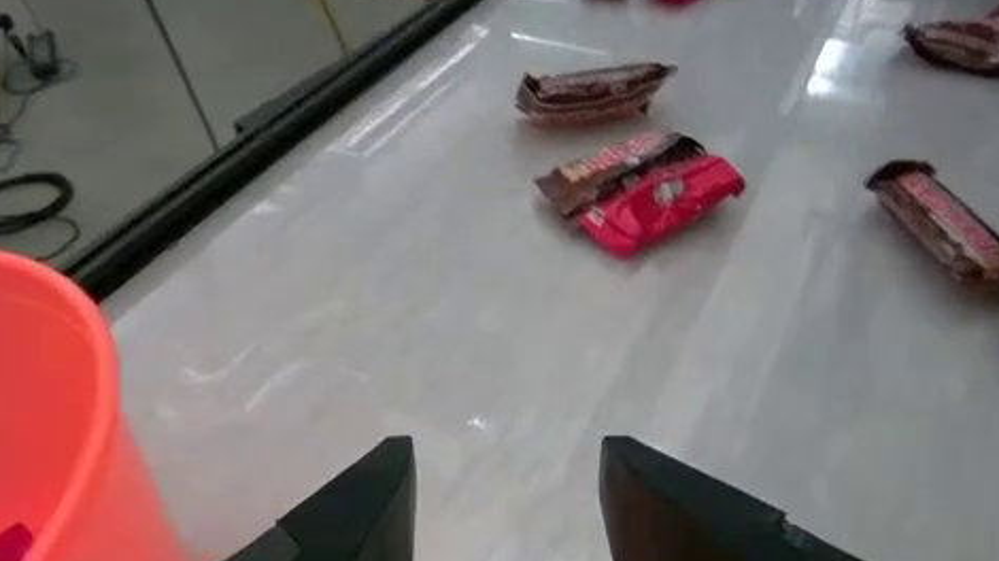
In the wrist cam view, is the red candy bar near (x=683, y=190) up or down from where the gripper points, and by how much, in centimeters? No need to be exact. Say it as you would aloud.
Two centimetres up.
